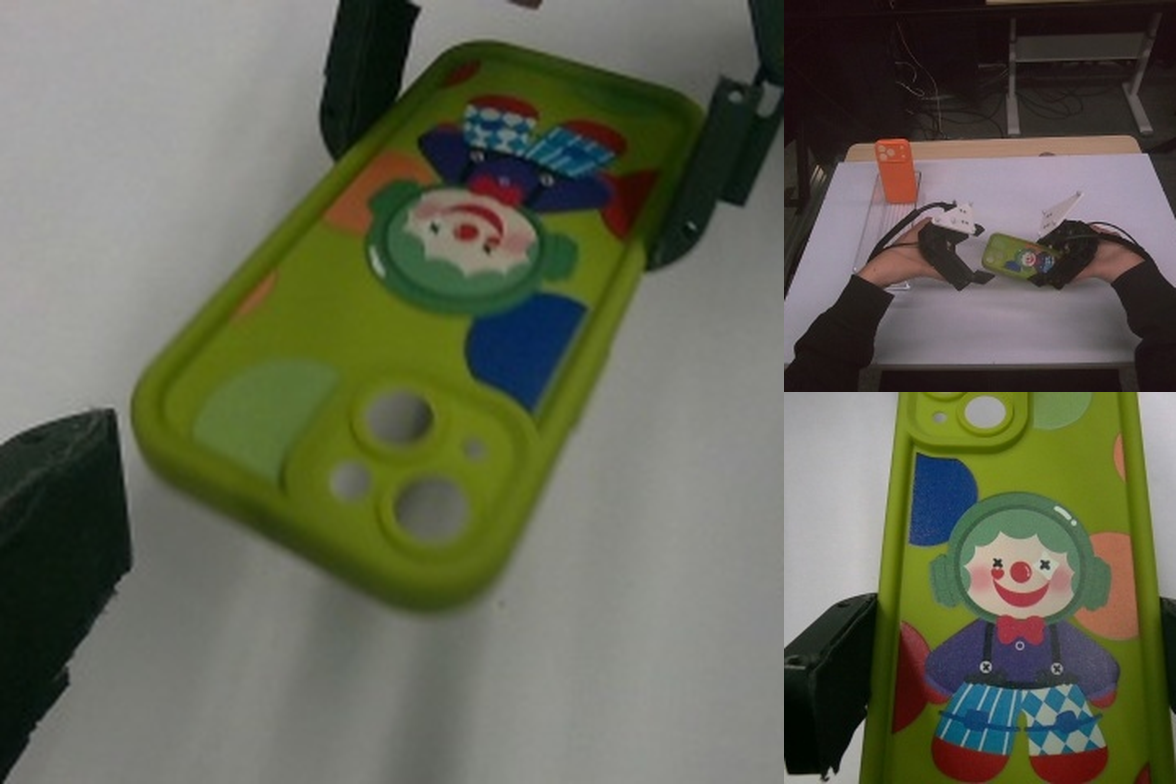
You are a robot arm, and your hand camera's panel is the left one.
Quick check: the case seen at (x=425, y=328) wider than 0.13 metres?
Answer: no
